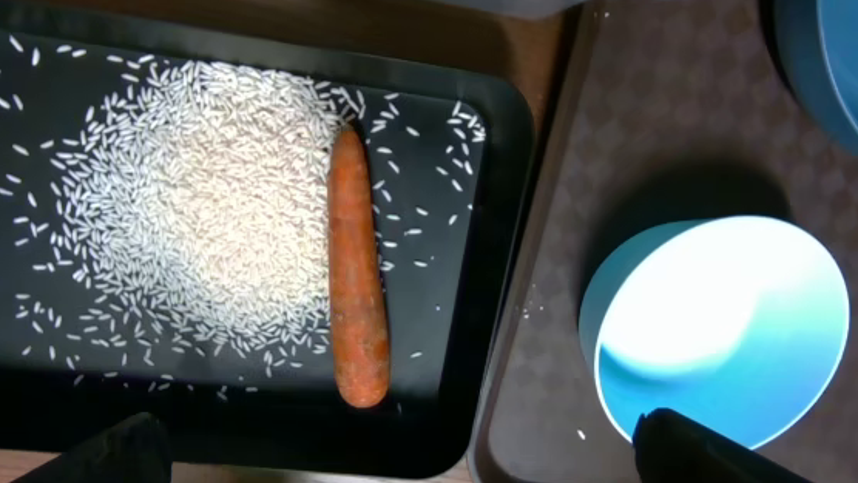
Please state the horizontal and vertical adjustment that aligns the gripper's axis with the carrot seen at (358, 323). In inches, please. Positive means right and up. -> (-0.7, -2.1)
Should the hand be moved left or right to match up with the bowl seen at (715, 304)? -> right
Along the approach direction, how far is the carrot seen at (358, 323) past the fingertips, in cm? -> 12.3
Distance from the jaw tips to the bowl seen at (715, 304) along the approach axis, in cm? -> 15.8
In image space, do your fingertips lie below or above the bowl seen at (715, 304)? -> below
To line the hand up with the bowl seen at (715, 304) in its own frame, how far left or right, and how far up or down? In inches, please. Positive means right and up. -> (6.7, -2.6)
